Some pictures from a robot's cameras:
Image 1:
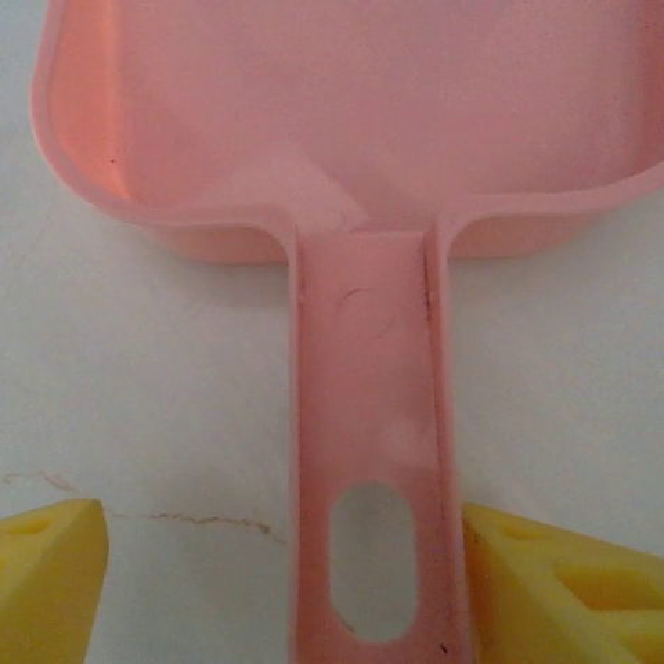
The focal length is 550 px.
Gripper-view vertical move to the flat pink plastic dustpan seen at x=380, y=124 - Up.
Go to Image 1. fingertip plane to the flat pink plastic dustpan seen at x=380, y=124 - 7.3 cm.
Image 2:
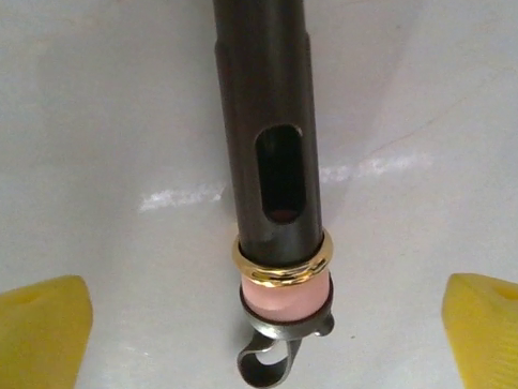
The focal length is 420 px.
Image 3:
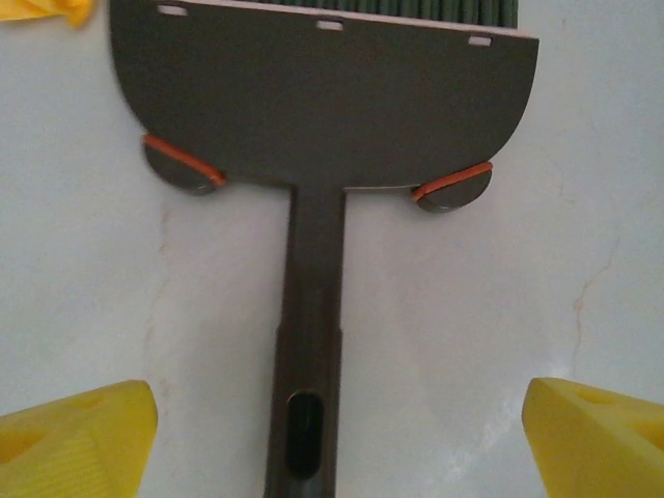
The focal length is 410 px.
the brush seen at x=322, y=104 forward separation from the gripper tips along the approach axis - 7.9 cm.
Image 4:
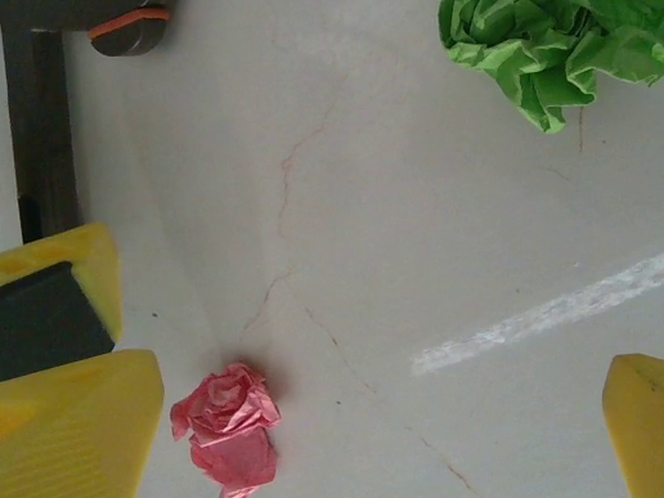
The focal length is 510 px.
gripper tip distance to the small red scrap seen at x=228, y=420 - 14.5 cm.
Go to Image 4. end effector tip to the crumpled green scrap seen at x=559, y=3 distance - 9.8 cm.
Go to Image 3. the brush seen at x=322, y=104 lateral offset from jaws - Left: 0.6 cm.
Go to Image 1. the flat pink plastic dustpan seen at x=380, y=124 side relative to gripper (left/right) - Right.
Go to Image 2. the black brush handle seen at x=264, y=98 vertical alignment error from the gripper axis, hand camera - Up: 3.9 cm.
